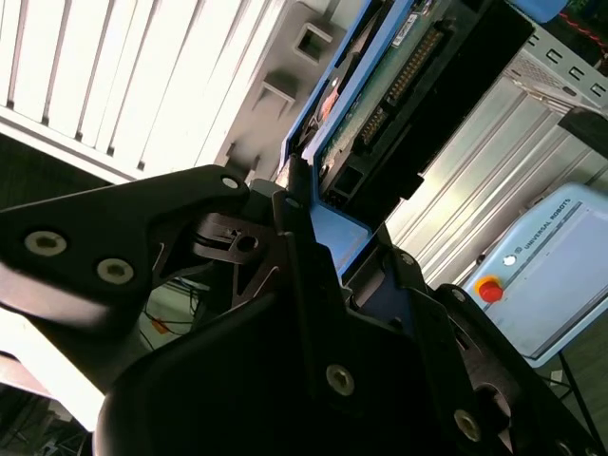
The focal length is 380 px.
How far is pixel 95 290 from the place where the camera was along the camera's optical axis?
66mm

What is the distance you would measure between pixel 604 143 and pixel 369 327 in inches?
13.14

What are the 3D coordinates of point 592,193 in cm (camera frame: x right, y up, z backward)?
(35.1, 3.8, -45.1)

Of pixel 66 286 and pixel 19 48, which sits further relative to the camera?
pixel 19 48

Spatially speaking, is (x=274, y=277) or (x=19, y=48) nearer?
(x=274, y=277)

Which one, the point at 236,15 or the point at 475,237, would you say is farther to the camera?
the point at 475,237

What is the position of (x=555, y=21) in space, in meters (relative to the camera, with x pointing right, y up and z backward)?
(0.169, 0.136, -0.249)

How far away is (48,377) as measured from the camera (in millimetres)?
71

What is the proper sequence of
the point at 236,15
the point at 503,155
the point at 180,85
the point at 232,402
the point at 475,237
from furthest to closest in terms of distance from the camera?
the point at 475,237 > the point at 503,155 > the point at 180,85 > the point at 236,15 > the point at 232,402

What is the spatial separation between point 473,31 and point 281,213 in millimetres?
75

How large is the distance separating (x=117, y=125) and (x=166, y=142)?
61 millimetres

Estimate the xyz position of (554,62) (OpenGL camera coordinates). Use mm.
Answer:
(170, 110, -251)

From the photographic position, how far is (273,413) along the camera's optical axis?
0.063 metres

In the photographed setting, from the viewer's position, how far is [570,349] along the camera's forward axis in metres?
1.790

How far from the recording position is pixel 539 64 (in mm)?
256

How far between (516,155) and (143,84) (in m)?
0.453

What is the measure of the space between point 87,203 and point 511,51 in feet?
0.387

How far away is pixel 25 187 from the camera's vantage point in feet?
4.582

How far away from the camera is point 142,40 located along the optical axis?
0.401 metres

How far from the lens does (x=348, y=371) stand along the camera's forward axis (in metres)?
0.071

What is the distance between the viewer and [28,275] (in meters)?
0.063

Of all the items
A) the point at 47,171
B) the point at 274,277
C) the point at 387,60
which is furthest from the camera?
the point at 47,171

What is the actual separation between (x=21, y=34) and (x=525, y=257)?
658 mm
